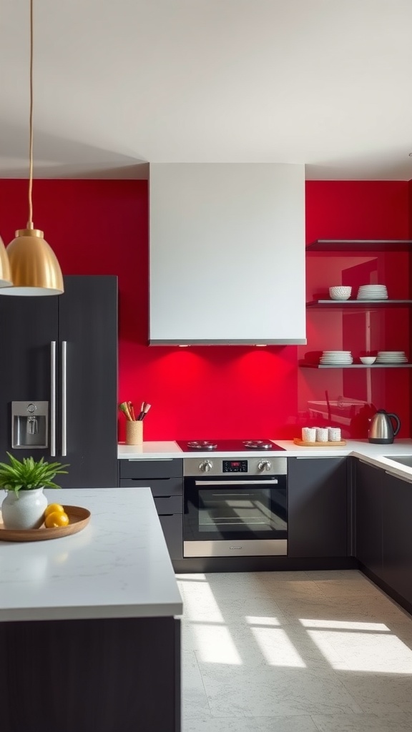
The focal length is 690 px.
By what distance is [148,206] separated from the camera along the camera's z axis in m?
5.02

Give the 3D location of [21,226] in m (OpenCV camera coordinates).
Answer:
(-1.35, -1.03, 5.09)

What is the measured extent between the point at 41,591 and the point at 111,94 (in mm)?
2677

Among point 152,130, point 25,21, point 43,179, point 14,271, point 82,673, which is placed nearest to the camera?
point 82,673

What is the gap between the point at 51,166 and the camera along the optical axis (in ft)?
15.7

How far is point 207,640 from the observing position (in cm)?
352

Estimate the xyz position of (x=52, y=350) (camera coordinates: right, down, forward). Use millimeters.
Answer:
(-989, -99, 4457)

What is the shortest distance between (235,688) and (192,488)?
1711 mm

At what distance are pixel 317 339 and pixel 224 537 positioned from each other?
164 centimetres

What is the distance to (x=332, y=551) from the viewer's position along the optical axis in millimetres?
4668

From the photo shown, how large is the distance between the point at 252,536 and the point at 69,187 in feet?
9.33

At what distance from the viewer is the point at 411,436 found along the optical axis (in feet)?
17.4

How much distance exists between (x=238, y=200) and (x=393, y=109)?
4.21 feet

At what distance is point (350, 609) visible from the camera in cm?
399

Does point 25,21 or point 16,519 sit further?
point 25,21

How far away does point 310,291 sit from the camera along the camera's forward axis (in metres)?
5.20

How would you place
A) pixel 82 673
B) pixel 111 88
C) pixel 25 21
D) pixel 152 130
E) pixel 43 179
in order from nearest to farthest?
pixel 82 673
pixel 25 21
pixel 111 88
pixel 152 130
pixel 43 179

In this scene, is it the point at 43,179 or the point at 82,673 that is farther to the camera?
the point at 43,179

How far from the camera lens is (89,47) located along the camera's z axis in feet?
10.0

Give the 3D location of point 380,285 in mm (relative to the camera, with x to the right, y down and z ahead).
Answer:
(1260, -580, 4984)

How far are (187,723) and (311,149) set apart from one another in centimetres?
342

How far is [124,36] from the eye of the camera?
294cm

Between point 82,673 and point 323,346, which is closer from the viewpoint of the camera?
point 82,673
